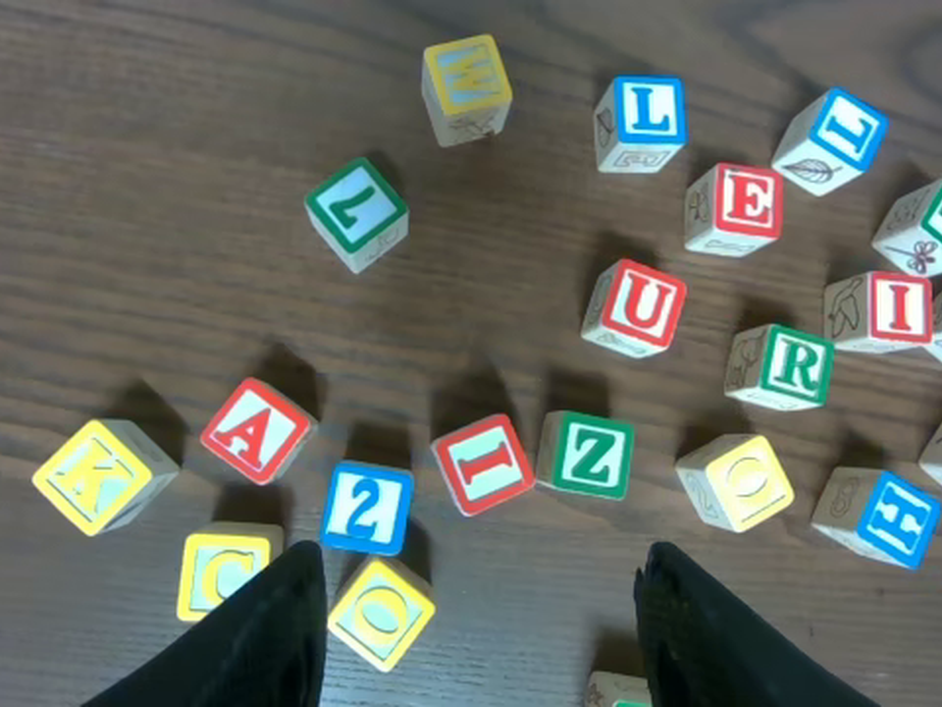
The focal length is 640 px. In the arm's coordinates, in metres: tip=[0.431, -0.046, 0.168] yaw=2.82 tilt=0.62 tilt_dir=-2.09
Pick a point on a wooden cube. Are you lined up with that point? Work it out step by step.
Wooden cube: pixel (466, 91)
Spot straight below the gripper: (415, 499)
Gap right in the image ≈ 0.015 m
Gap up in the image ≈ 0.164 m
Image right, in the arm's axes = (cos(yaw), sin(yaw)) = (cos(2.82), sin(2.82)) = (-0.949, 0.316)
Image up, in the arm's axes = (-sin(yaw), cos(yaw)) = (-0.316, -0.949)
Move = gap right × image right + gap up × image up = 0.015 × (-0.949, 0.316) + 0.164 × (-0.316, -0.949) = (-0.066, -0.151) m
Goal = tip + move = (0.431, -0.046) + (-0.066, -0.151) = (0.365, -0.197) m
Distance to move = √((-0.066)² + (-0.151)²) = 0.165 m
Lined up (within 0.02 m)? 0.165 ≥ 0.02, so no
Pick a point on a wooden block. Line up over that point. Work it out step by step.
Wooden block: pixel (383, 609)
Spot straight below the gripper: (415, 499)
Gap right in the image ≈ -0.012 m
Gap up in the image ≈ -0.037 m
Image right, in the arm's axes = (cos(yaw), sin(yaw)) = (cos(2.82), sin(2.82)) = (-0.949, 0.316)
Image up, in the arm's axes = (-sin(yaw), cos(yaw)) = (-0.316, -0.949)
Move = gap right × image right + gap up × image up = -0.012 × (-0.949, 0.316) + (-0.037) × (-0.316, -0.949) = (0.023, 0.031) m
Goal = tip + move = (0.431, -0.046) + (0.023, 0.031) = (0.454, -0.015) m
Distance to move = √(0.023² + 0.031²) = 0.039 m
Already lined up (within 0.02 m)? 0.039 ≥ 0.02, so no
